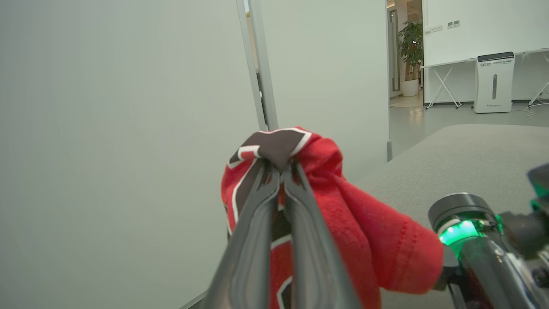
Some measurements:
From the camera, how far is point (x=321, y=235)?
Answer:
6.3 cm.
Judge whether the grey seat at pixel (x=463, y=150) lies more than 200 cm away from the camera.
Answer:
No.
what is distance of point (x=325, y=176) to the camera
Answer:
10.0 cm.
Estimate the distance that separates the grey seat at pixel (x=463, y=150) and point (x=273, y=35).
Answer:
77.5 cm.
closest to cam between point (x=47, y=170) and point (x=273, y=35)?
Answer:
Point (x=47, y=170).
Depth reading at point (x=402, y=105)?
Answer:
401.9 cm.
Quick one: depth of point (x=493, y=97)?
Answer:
249.4 cm.
